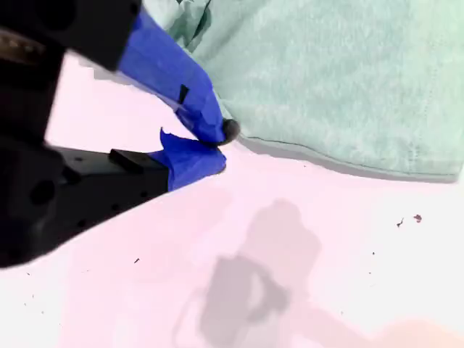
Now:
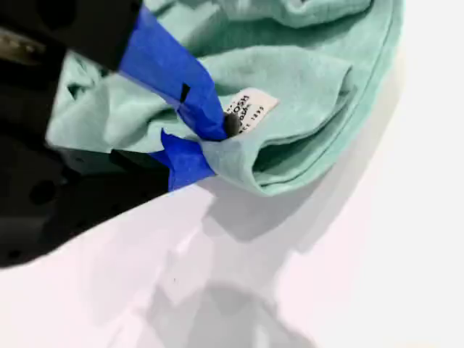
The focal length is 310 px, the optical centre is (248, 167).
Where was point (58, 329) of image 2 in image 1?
[193, 234]
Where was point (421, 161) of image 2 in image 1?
out of view
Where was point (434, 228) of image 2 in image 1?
out of view
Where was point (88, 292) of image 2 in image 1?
[214, 206]
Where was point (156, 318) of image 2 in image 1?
[281, 224]
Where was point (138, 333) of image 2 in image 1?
[266, 235]
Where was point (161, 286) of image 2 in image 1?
[281, 200]
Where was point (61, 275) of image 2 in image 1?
[187, 194]
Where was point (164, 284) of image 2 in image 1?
[284, 198]
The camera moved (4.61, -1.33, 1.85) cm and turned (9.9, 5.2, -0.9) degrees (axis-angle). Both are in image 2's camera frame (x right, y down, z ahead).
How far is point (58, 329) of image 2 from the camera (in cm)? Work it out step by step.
Same point in image 1: (193, 234)
Lens distortion: too large to triangulate
Estimated depth ≈ 17.0 cm
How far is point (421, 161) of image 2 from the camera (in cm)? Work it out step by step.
Same point in image 1: out of view, so can't triangulate
Estimated depth ≈ 13.6 cm
